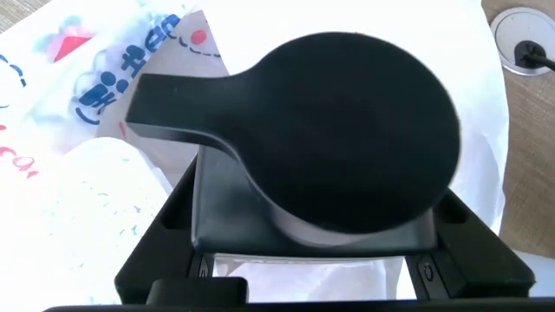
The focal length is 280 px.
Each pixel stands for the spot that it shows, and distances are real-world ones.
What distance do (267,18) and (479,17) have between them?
92 millimetres

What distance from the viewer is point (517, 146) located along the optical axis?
0.638 ft

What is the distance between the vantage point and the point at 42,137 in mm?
156

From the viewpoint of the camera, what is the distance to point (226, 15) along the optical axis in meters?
0.152

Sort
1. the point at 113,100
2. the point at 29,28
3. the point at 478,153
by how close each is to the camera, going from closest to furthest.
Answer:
the point at 478,153 → the point at 29,28 → the point at 113,100

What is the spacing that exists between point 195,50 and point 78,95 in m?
0.086

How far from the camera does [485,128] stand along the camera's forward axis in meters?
0.095

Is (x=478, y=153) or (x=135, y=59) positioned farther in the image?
(x=135, y=59)

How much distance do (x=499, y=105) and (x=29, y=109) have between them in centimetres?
21.3

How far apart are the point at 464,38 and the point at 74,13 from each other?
179mm

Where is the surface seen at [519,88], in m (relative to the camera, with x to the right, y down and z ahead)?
(0.182, -0.048, 0.203)

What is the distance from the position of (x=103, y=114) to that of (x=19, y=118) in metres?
0.042

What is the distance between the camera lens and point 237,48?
0.519 ft

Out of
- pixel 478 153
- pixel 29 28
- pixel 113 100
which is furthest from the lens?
pixel 113 100

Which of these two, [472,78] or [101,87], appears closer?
[472,78]

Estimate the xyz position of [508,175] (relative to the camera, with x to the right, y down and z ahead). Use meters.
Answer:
(0.164, 0.015, 0.191)

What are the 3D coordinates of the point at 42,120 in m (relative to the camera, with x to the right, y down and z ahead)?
(-0.128, -0.018, 0.153)

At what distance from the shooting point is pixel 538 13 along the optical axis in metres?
0.219

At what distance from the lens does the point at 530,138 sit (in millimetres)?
195

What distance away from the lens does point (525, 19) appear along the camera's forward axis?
0.708 feet

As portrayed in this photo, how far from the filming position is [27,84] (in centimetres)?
14.1

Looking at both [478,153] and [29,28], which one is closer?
[478,153]
